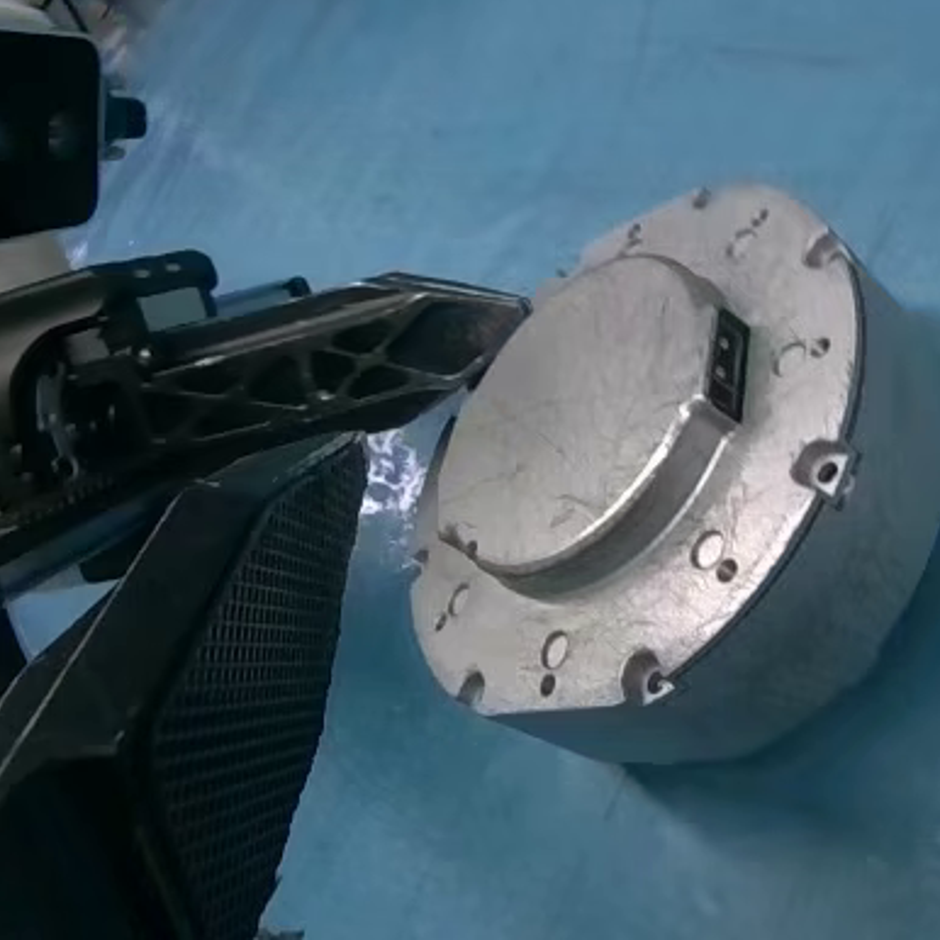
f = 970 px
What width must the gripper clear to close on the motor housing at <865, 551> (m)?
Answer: 0.077
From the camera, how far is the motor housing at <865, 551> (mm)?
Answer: 127
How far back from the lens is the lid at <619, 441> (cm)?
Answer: 13.7
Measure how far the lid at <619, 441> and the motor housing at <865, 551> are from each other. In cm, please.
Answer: 3.6
